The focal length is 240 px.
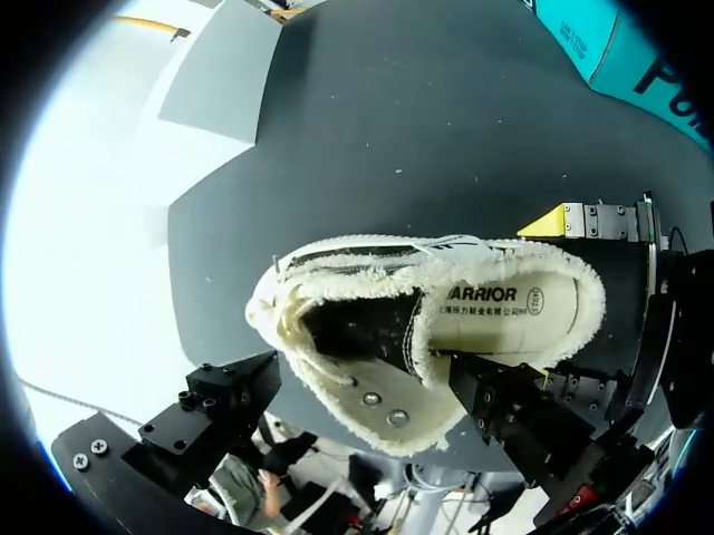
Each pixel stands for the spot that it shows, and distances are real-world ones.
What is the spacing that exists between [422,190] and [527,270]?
4.04 inches

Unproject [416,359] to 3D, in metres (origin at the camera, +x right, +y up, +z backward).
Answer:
(0.022, -0.035, -0.091)

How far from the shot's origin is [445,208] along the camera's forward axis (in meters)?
0.162

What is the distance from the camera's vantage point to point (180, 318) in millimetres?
415

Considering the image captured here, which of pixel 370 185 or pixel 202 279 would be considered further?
pixel 202 279

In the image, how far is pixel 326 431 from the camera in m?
0.239

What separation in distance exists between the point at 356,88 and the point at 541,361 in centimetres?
27.1

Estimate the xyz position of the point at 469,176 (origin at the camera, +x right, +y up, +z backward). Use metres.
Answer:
(0.078, 0.072, -0.151)

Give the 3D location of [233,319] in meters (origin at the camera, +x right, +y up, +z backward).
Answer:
(-0.184, -0.064, -0.293)

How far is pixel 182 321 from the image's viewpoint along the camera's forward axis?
40.9cm

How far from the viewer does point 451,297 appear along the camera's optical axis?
145 millimetres

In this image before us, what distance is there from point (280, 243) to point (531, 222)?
230mm

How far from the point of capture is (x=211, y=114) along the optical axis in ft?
0.585

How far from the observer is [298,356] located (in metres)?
0.126

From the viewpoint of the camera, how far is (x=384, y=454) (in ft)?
0.671

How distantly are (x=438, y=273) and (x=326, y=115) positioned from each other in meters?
0.206

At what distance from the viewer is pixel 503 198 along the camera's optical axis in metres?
0.142

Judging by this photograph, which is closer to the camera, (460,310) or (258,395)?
(258,395)

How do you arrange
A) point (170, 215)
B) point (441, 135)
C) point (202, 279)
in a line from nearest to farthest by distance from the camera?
point (441, 135) < point (202, 279) < point (170, 215)

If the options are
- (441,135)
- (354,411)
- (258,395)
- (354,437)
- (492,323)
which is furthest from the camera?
(354,437)

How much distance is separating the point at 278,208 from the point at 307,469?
82.29 inches

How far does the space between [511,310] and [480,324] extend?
23mm

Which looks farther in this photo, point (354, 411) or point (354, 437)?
point (354, 437)
